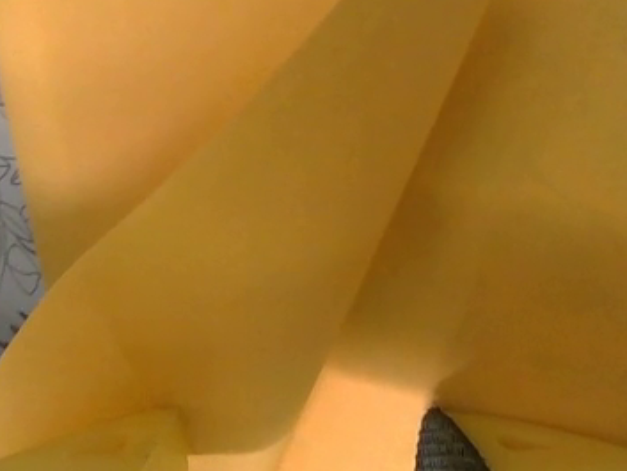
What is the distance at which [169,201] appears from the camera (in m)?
0.08

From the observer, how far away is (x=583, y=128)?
69 mm

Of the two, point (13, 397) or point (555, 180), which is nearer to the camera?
point (555, 180)

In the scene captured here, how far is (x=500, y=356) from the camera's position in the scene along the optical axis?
0.08m

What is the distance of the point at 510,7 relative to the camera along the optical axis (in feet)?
0.22

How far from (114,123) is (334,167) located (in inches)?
1.51

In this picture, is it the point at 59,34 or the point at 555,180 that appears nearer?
the point at 555,180

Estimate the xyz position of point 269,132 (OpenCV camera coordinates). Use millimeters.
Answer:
(-5, -11, 75)

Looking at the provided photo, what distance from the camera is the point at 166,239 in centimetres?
8.4

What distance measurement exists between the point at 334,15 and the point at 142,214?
0.03 meters

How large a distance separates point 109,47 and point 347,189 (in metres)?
0.04

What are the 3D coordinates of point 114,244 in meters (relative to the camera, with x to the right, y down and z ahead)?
(-0.025, 0.001, 0.086)

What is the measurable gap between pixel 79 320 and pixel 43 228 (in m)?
0.03

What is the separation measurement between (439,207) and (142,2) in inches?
1.80

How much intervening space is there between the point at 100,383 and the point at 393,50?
0.06 meters

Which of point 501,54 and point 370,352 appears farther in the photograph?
point 370,352

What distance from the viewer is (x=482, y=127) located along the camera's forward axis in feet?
0.24

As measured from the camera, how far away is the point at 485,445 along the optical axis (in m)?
0.08

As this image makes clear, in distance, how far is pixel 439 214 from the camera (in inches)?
3.13

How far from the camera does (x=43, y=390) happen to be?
93 millimetres

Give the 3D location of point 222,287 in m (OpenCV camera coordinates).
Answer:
(-0.011, 0.006, 0.084)
